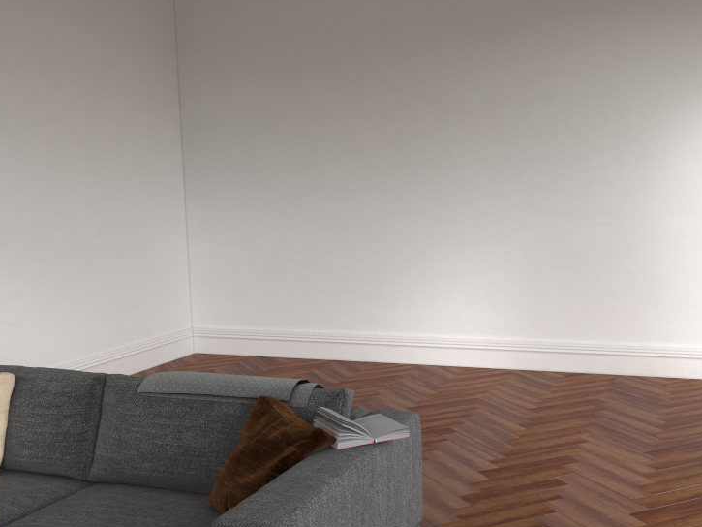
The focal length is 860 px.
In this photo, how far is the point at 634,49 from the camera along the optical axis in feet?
21.0

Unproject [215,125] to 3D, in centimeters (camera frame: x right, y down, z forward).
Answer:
(-122, -125, 790)

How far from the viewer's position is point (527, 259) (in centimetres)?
688

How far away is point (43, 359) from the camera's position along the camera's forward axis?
6.43 m

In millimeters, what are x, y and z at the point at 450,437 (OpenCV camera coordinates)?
(607, 1058, 5170)

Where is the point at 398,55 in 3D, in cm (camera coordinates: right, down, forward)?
(40, -172, 715)

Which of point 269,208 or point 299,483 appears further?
point 269,208

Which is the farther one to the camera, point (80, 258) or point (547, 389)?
point (80, 258)

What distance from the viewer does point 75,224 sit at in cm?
674

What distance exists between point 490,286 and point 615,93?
5.89 ft

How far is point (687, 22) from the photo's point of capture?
6252mm

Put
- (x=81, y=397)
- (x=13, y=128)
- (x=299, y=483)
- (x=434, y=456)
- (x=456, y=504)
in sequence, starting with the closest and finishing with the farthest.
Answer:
(x=299, y=483)
(x=81, y=397)
(x=456, y=504)
(x=434, y=456)
(x=13, y=128)

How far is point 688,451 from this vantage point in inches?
186

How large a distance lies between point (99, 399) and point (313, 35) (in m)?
4.62

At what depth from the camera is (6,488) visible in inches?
135

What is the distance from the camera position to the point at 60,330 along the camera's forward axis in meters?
6.59

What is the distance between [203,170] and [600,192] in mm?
3576

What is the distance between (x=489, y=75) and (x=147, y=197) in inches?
122

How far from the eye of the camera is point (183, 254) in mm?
8071

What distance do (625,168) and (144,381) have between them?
4.37 meters

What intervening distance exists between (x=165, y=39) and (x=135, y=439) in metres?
5.19

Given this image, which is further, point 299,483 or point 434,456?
point 434,456

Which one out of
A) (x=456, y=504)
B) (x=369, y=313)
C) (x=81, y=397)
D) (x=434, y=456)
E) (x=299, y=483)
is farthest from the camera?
(x=369, y=313)
